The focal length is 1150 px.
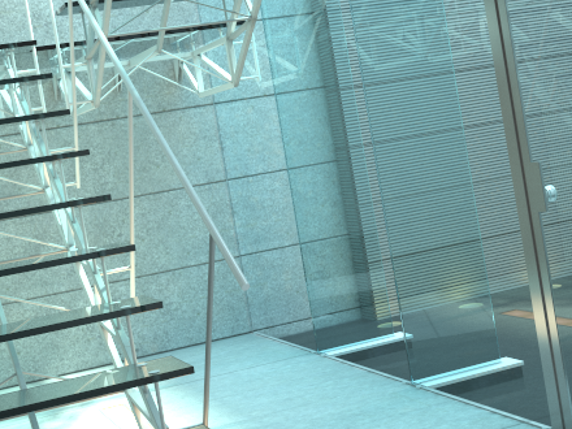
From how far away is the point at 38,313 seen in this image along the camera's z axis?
18.6 ft

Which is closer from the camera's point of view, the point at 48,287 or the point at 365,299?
the point at 365,299

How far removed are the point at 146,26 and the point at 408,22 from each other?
7.75 ft

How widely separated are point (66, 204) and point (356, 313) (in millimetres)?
1464

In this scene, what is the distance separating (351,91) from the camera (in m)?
4.33

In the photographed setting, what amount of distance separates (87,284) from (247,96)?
1833 millimetres

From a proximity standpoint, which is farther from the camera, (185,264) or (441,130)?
(185,264)

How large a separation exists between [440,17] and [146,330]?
9.30 ft

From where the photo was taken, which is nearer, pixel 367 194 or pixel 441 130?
pixel 441 130

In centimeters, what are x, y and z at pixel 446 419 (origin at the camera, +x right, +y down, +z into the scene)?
(52, 66, 377)

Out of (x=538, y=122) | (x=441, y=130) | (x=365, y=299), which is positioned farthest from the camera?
(x=365, y=299)

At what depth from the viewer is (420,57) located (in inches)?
148

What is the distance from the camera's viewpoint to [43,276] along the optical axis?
18.7ft

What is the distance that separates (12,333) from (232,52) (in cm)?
220

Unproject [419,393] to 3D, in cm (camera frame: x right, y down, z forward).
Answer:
(48, 64, 417)

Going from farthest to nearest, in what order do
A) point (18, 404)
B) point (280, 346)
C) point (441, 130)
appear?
point (280, 346), point (441, 130), point (18, 404)

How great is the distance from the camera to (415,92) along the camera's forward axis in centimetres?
385

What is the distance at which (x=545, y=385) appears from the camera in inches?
134

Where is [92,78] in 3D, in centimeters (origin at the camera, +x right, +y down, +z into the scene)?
(-81, -57, 483)

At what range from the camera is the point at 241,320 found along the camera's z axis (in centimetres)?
604

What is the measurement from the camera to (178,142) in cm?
592

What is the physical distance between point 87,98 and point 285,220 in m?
1.05

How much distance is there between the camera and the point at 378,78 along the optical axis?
4087 millimetres
